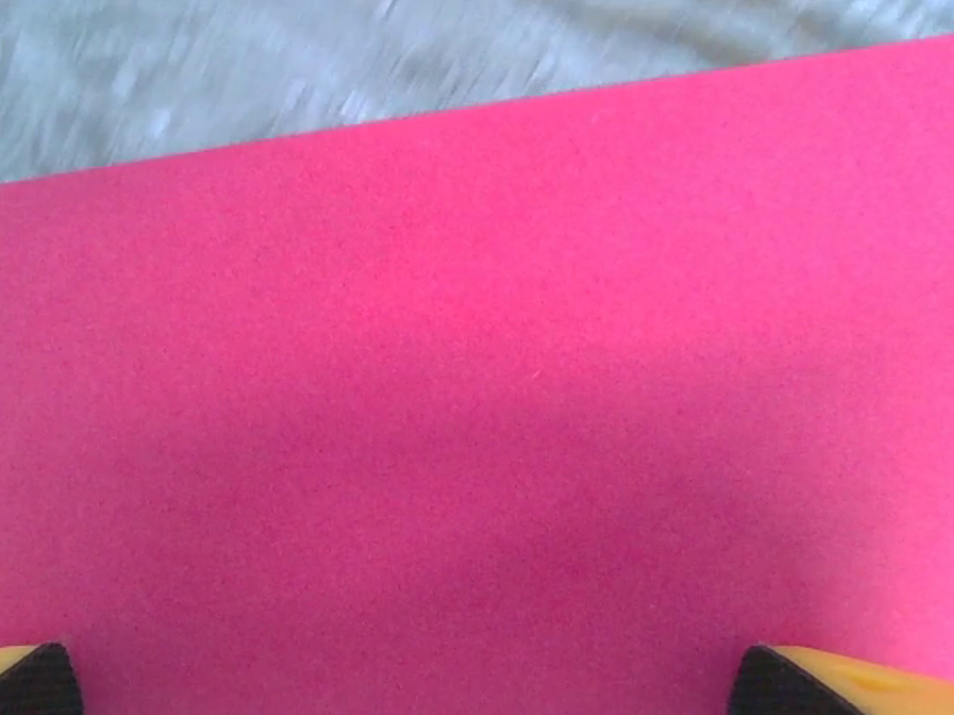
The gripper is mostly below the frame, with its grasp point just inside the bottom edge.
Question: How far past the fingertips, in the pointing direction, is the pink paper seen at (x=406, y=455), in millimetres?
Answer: ~13 mm

